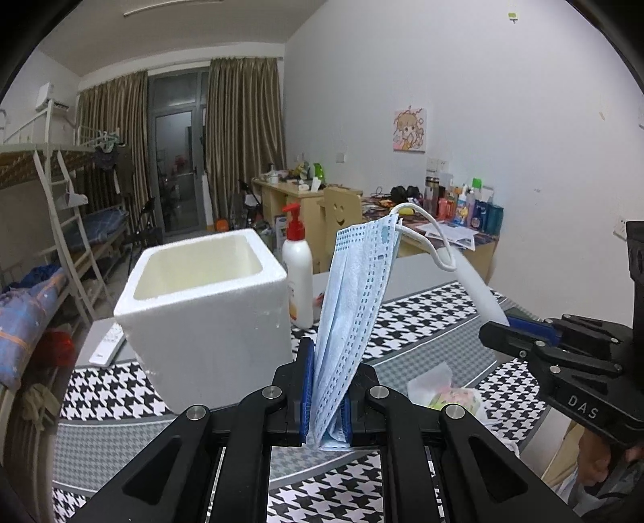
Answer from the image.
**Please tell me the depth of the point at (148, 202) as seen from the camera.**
It's 2.1m away.

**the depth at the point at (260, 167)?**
Approximately 3.4m.

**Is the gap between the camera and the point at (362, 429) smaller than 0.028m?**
no

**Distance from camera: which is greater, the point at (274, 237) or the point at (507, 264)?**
The point at (274, 237) is further away.

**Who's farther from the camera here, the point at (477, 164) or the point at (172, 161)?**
Looks like the point at (172, 161).

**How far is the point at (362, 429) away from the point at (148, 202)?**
The distance is about 2.9m.

